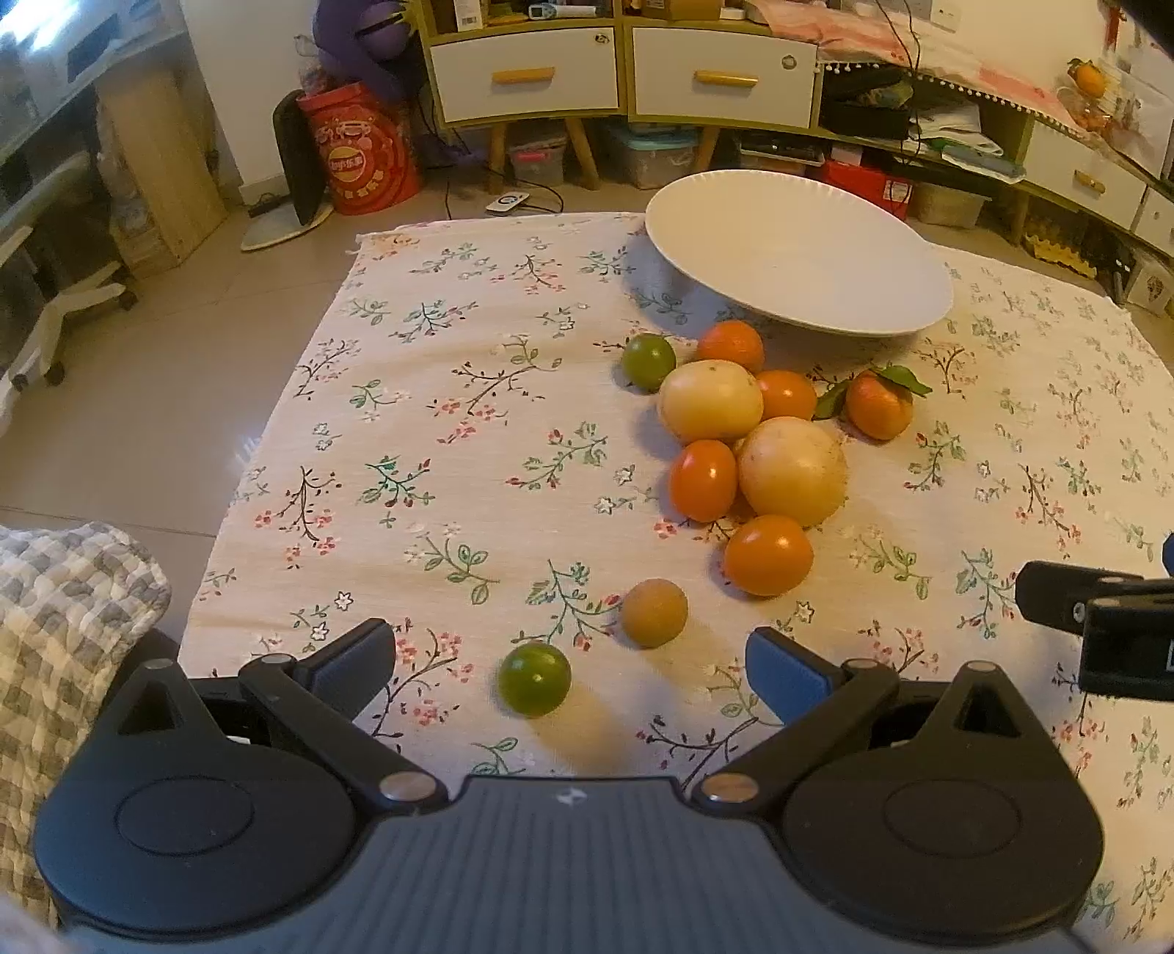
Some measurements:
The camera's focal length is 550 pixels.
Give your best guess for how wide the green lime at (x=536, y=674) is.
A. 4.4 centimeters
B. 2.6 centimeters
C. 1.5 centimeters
B. 2.6 centimeters
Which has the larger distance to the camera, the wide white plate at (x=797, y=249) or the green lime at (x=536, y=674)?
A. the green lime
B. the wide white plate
B. the wide white plate
